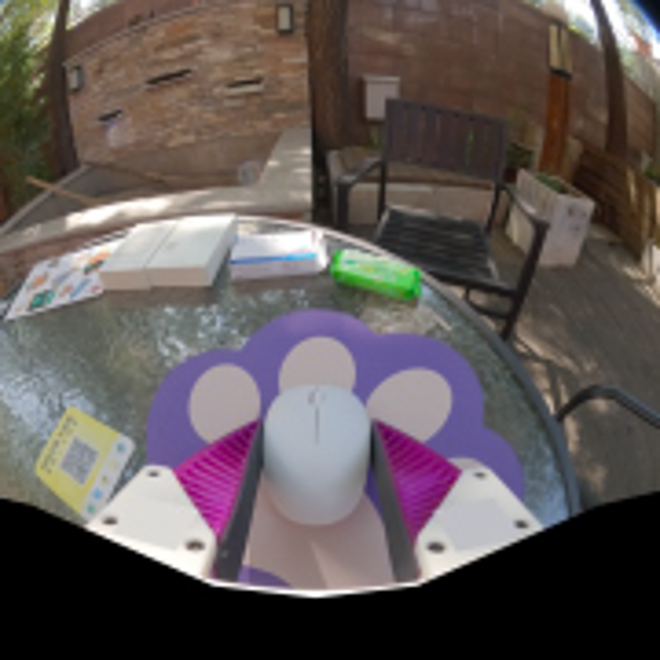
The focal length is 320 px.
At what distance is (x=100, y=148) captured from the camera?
7.451 ft

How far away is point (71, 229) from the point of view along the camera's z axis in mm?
1105

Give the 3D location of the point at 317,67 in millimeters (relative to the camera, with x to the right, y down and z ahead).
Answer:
(-79, -2164, 1997)

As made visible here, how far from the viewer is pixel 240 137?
245.9 centimetres

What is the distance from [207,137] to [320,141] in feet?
3.507

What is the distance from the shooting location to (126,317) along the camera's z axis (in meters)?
0.297

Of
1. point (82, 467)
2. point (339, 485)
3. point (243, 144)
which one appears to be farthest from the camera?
point (243, 144)

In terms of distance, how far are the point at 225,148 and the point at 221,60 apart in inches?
35.12

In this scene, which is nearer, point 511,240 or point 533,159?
point 511,240

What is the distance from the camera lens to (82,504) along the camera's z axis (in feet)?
0.505

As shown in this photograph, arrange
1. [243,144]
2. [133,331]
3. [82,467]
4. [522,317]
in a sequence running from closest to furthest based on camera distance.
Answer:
[82,467]
[133,331]
[522,317]
[243,144]

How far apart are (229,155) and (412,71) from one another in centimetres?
197.9

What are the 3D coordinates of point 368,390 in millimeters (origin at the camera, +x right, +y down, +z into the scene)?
(30, 46, 242)

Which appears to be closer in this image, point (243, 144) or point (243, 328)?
point (243, 328)

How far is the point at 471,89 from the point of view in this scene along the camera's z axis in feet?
7.653

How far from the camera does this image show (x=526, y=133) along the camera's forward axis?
8.553 ft

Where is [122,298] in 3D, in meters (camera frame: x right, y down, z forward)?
(-0.242, -0.033, 0.318)

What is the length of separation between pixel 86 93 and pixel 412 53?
3336mm

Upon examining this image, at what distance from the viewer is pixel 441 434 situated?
21.2 cm

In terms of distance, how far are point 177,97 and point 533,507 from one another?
3317 millimetres

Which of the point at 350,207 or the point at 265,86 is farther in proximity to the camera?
the point at 265,86

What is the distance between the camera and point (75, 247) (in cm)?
116.8

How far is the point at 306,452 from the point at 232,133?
305.7 cm
